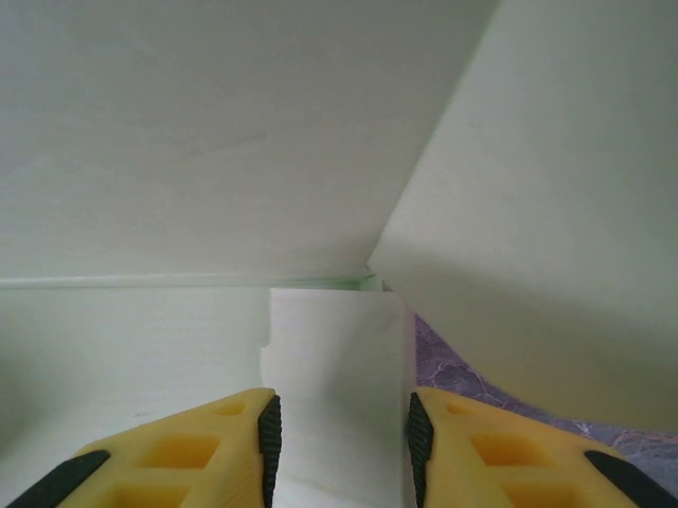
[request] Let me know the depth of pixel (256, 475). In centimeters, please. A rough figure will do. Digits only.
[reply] 7
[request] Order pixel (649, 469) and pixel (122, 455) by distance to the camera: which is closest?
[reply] pixel (122, 455)
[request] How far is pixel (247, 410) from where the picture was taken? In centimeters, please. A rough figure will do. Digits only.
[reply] 8
